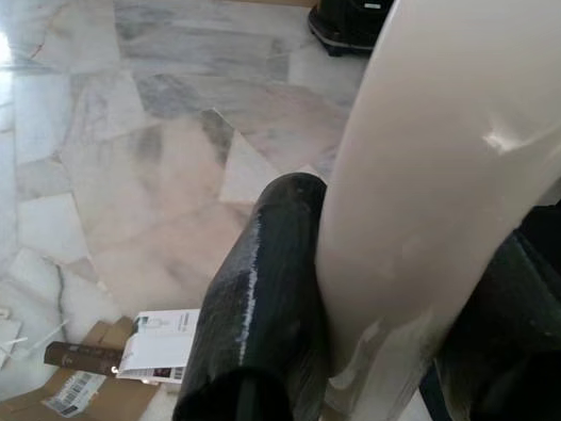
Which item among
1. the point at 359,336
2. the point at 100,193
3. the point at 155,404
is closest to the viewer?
the point at 359,336

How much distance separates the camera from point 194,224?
3.258ft

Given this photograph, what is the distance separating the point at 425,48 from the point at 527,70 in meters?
0.017

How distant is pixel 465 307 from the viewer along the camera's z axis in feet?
0.212

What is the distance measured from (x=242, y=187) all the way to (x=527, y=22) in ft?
3.379

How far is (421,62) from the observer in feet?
0.244

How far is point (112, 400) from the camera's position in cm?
73.8

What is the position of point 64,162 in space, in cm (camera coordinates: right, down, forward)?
(-52.0, -11.6, 106.4)

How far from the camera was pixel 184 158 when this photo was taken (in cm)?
112.8

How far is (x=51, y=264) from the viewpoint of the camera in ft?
2.915

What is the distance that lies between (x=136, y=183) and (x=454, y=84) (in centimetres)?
104.6

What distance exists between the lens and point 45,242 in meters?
0.917

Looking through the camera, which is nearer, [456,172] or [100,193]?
[456,172]

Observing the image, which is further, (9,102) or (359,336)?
(9,102)

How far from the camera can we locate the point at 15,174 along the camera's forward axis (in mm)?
1024

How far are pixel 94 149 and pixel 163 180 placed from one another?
0.204 meters

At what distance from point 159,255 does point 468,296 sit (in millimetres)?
913

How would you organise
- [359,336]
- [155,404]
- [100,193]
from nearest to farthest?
[359,336] → [155,404] → [100,193]

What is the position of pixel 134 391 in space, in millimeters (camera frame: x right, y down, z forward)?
(-244, 303, 751)

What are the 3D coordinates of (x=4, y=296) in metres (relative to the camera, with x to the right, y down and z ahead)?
(-0.512, 0.159, 0.836)

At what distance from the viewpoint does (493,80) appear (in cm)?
7.1

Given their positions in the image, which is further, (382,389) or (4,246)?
(4,246)

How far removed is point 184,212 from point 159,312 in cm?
27.5
